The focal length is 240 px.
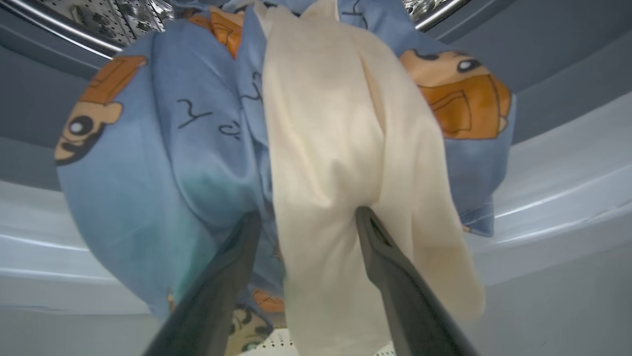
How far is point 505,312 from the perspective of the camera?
0.35 m

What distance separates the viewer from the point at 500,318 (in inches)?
13.53

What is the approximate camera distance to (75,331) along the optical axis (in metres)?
0.30

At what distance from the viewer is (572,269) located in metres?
0.39

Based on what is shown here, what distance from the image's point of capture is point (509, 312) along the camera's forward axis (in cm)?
34.9

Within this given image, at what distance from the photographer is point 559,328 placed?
0.34 metres

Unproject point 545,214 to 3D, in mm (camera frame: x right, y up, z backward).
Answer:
(115, -20, -117)

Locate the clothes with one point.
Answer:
(325, 124)

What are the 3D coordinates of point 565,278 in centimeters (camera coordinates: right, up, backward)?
(41.5, -17.1, -38.0)

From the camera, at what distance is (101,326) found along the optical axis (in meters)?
0.31

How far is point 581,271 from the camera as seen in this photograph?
0.39 meters
